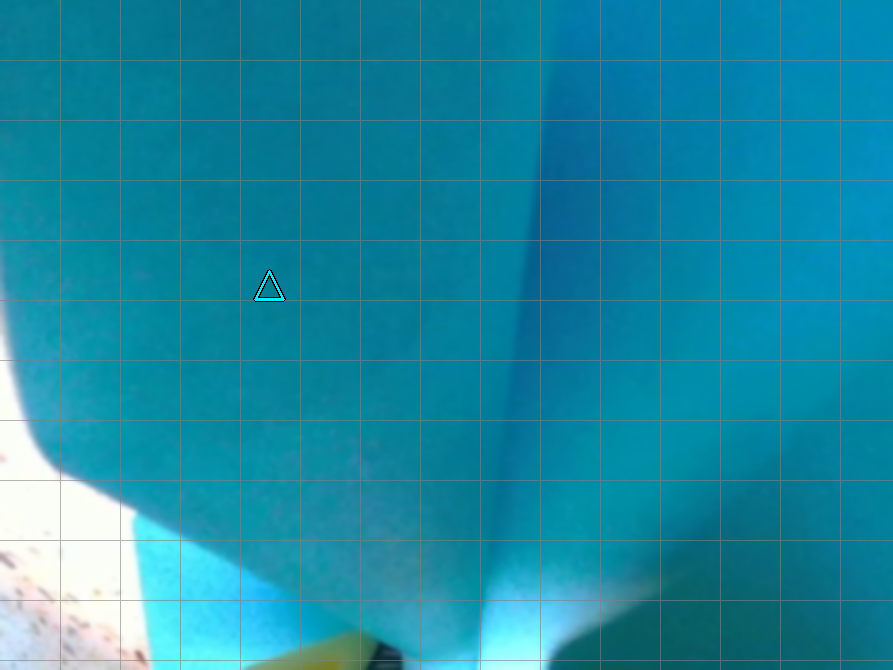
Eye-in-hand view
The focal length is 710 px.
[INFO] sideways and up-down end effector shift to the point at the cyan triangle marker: Left: 24 mm and up: 50 mm.
